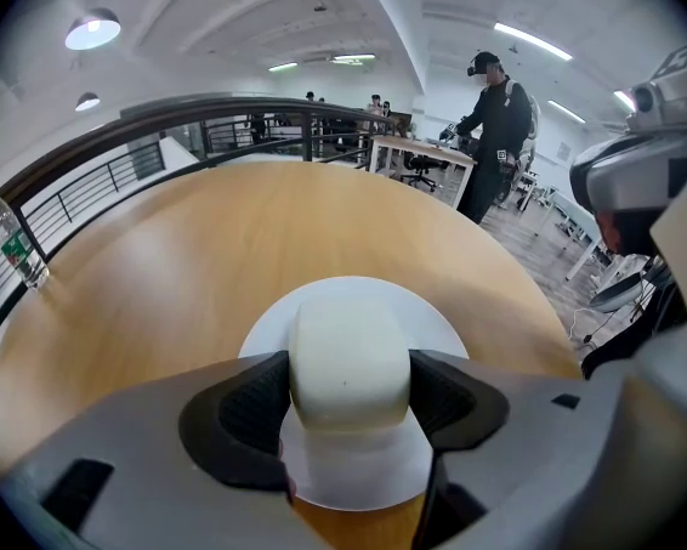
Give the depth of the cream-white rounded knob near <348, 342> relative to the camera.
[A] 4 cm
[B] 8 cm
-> B
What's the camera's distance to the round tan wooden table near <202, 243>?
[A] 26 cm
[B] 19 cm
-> B
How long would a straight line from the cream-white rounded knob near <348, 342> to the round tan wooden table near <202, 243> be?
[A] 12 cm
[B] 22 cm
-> B
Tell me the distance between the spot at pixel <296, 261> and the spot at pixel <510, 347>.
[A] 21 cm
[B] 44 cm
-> A
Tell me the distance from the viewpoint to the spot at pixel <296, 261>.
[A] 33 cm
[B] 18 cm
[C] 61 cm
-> B
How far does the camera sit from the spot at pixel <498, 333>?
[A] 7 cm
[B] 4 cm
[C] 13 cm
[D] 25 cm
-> C
